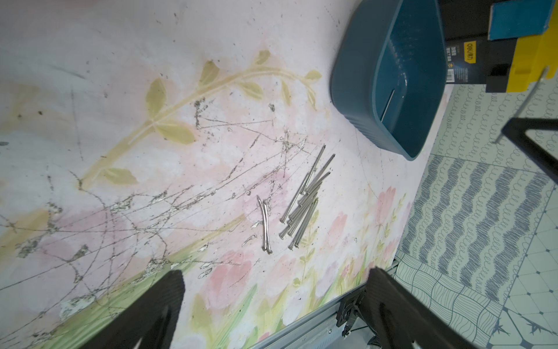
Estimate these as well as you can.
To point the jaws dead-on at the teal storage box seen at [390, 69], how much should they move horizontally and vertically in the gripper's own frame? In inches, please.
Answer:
Right: 7.9in / up: 3.2in.
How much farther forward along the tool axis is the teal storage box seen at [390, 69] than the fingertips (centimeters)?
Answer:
About 31.6cm.
